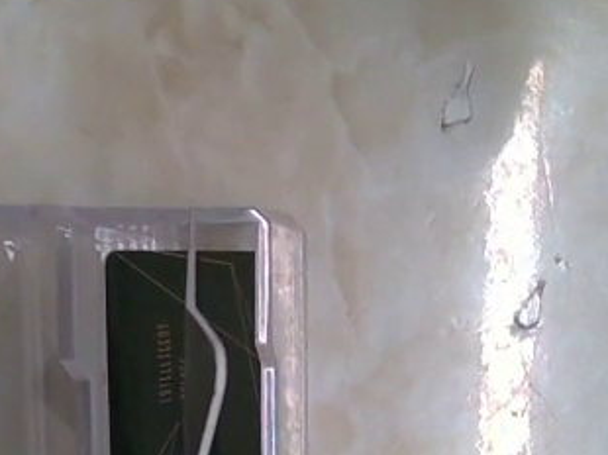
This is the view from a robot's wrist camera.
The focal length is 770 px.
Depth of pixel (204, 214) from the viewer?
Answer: about 17.7 centimetres
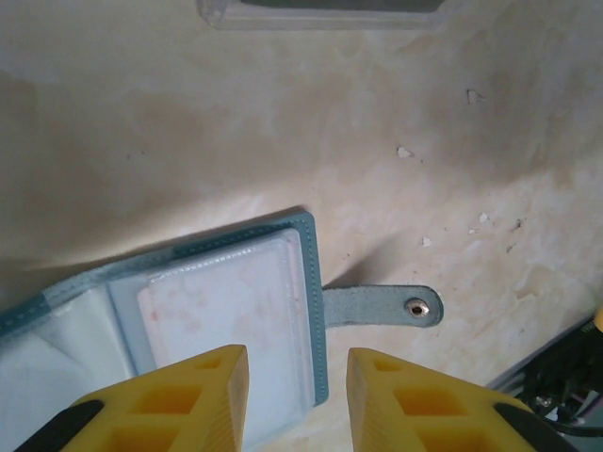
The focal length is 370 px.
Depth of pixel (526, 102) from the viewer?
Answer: about 21.0 centimetres
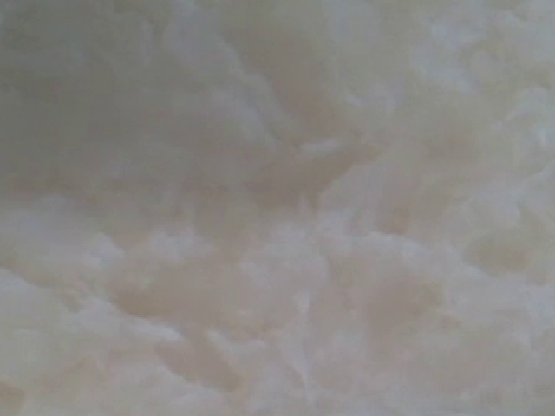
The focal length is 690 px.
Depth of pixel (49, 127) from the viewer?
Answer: about 22.5 centimetres
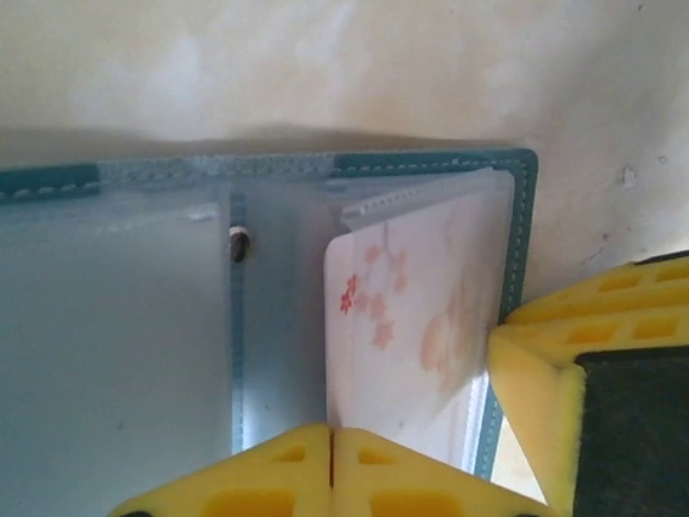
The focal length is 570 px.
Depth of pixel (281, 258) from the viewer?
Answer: about 10.1 centimetres
